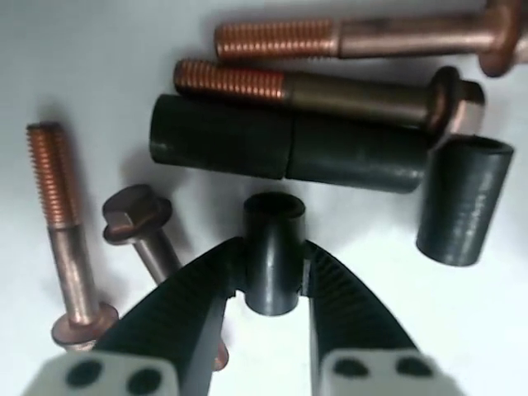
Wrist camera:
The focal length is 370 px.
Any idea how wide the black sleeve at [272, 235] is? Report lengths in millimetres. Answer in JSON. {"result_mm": 17}
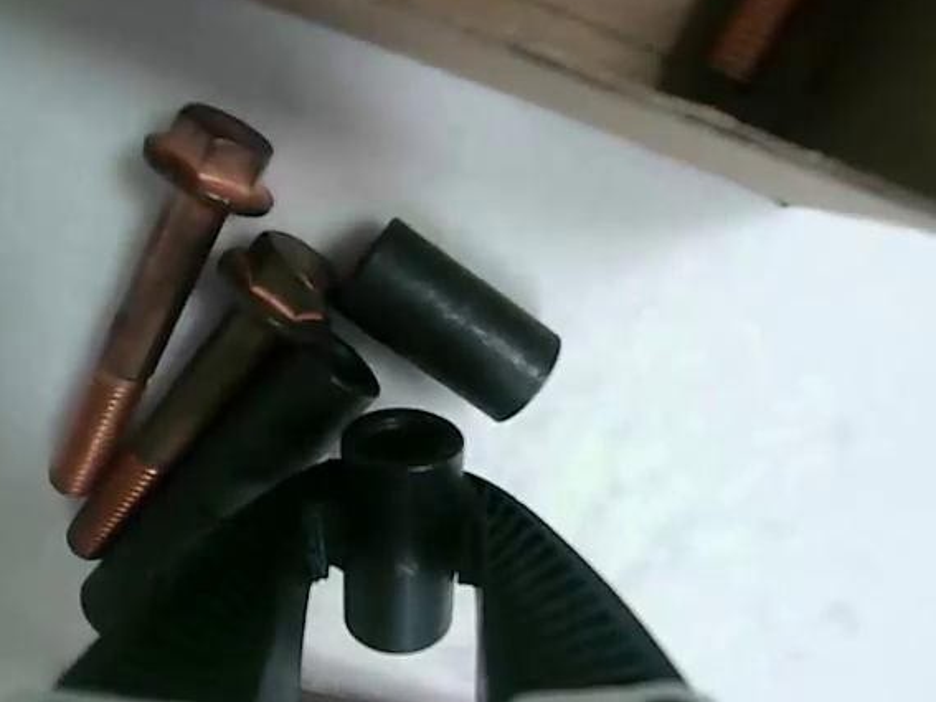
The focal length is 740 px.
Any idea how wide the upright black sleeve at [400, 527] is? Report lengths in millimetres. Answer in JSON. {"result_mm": 19}
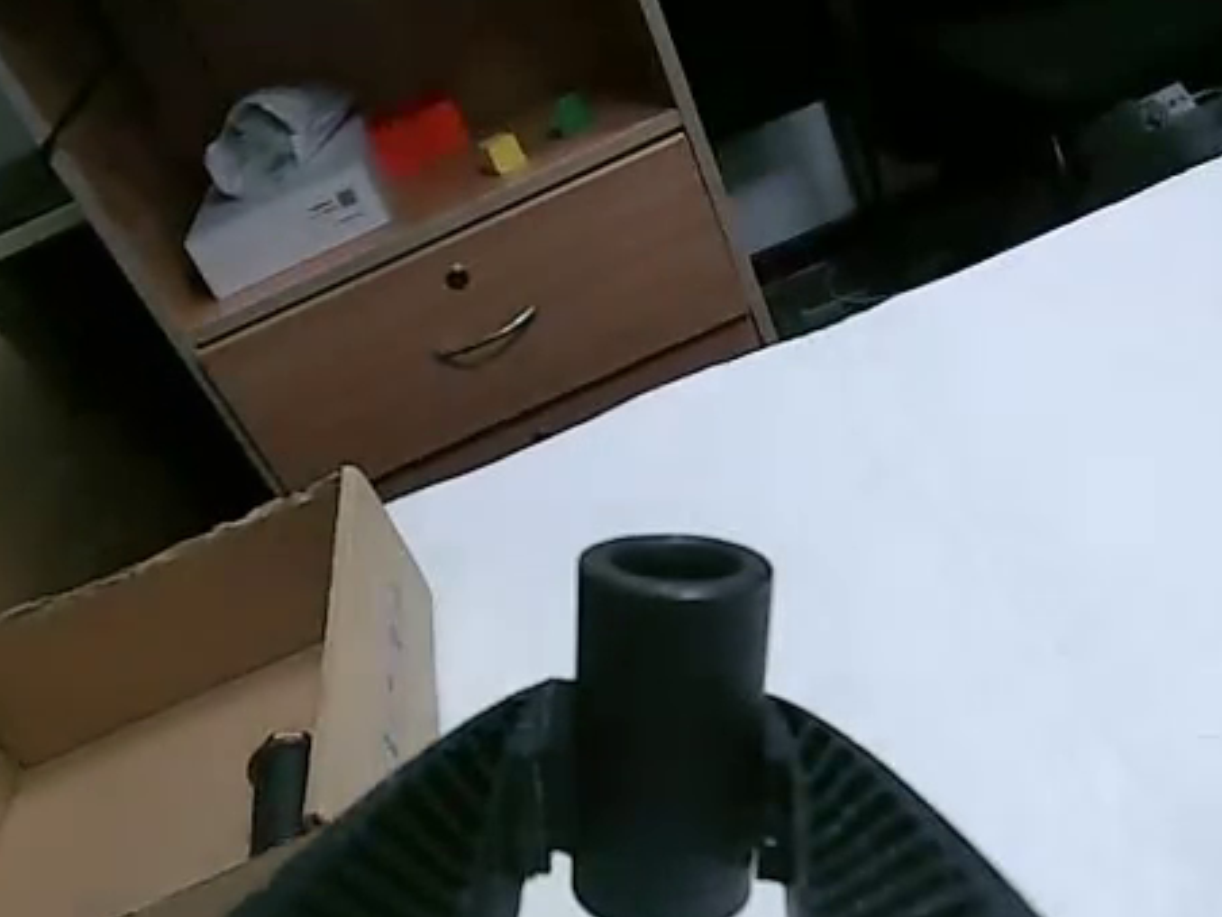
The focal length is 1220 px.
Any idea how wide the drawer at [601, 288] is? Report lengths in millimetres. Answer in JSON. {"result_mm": 189}
